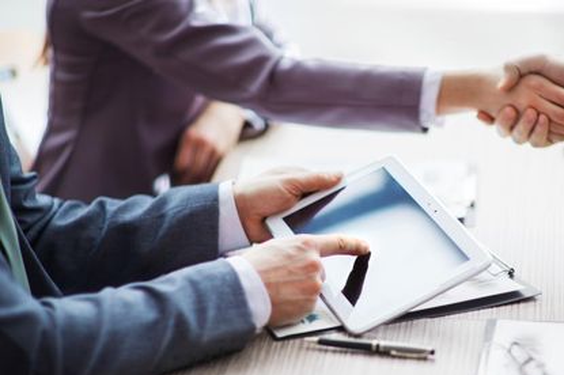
Q1. Under 0.7m from the camera, the black clipboard seen at 450,307?
a) Yes
b) No
A1. b) No

Q2. Check whether the distance from the camera to the white tablet seen at 392,239 exceeds 1m.
a) Yes
b) No
A2. a) Yes

Q3. In this picture, how far from the camera is pixel 302,227?
a) 1.73m
b) 0.85m
A3. a) 1.73m

